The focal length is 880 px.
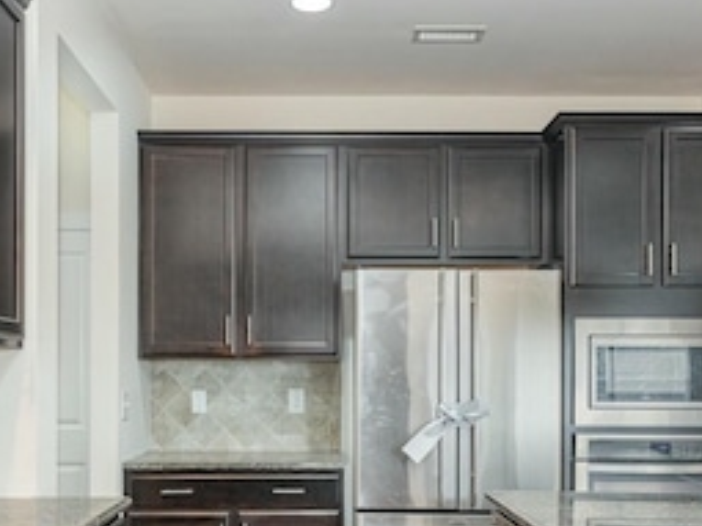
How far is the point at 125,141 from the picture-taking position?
4.06 m

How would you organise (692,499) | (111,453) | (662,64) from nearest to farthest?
(692,499)
(111,453)
(662,64)

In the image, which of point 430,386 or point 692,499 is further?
point 430,386

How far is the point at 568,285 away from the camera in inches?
160

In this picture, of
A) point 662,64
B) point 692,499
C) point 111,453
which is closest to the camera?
point 692,499

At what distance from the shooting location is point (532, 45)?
13.5 ft

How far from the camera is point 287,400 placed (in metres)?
4.56

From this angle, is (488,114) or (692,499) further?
(488,114)

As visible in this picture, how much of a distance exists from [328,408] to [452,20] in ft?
6.50

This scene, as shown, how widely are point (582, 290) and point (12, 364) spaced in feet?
8.35

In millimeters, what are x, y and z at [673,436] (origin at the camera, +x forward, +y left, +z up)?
(3936, -1460, -790)

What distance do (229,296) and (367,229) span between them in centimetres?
75

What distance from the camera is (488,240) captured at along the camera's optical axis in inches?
173

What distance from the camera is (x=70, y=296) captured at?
12.5 feet

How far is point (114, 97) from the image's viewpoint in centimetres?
384

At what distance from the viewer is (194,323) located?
4.27 m

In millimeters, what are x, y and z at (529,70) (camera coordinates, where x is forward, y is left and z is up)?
(4429, -860, 905)

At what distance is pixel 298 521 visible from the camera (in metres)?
3.89

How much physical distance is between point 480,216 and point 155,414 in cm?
194

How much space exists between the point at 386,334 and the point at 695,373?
1415mm

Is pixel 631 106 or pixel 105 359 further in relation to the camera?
pixel 631 106

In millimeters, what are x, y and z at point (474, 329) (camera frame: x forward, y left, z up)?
(3959, -556, -306)

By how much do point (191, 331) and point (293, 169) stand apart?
0.94 metres
